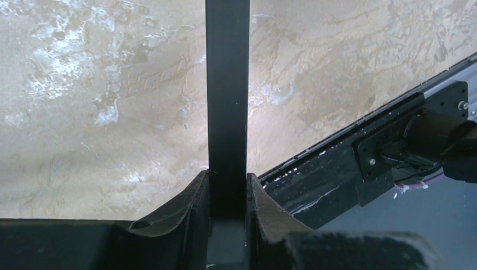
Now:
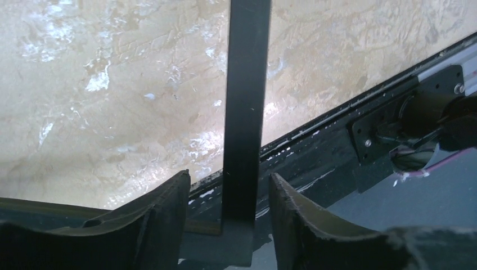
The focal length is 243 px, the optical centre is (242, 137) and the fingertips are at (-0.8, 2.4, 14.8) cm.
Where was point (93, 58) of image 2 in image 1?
[101, 93]
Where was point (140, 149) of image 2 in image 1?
[151, 179]
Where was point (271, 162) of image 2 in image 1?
[278, 183]
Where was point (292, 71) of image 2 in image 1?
[302, 96]
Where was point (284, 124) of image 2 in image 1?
[293, 147]
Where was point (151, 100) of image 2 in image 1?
[161, 131]
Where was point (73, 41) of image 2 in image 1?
[81, 76]
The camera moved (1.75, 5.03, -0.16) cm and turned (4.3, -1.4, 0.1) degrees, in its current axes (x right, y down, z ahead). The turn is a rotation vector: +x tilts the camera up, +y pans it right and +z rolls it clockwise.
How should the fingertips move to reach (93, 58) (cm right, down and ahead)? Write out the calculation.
In image 1: (101, 93)
Lens distortion: small
Corrected for the turn = (101, 93) rotated by (-4.3, 1.4, -0.1) degrees = (110, 112)
Shift in y = 112 - 58 = 54 px
Pixels from centre = 112 - 137 = -25 px
Depth = (focal length * move down - pixels from centre * move ahead) / shift = (243 * 5.03 - (-25) * (-0.16)) / 54 = (1222.29 - 4) / 54 = 1218.29 / 54 = 22.6 cm
Right of the camera ~ -14.1 cm
Down from the camera ~ -7.4 cm
From the fingertips = (right, down, depth) - fingertips = (-14.1, -7.4, 22.6) - (-0.8, 2.4, 14.8) = (-13.3, -9.8, 7.8) cm
Between the fingers? no
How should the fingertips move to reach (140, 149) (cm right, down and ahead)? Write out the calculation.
In image 1: (151, 179)
Lens distortion: small
Corrected for the turn = (151, 179) rotated by (-4.3, 1.4, -0.1) degrees = (156, 198)
Shift in y = 198 - 149 = 49 px
Pixels from centre = 198 - 137 = 61 px
Depth = (focal length * move down - pixels from centre * move ahead) / shift = (243 * 5.03 - 61 * (-0.16)) / 49 = (1222.29 - (-9.76)) / 49 = 1232.05 / 49 = 25.1 cm
Right of the camera = (x - centre x) * depth / focal length = (140 - 242) * 25.1 / 243 = -10.5 cm
Down from the camera = (y - centre y) * depth / focal length = (149 - 137) * 25.1 / 243 = 1.2 cm
From the fingertips = (right, down, depth) - fingertips = (-10.5, 1.2, 25.1) - (-0.8, 2.4, 14.8) = (-9.7, -1.2, 10.3) cm
Between the fingers? no
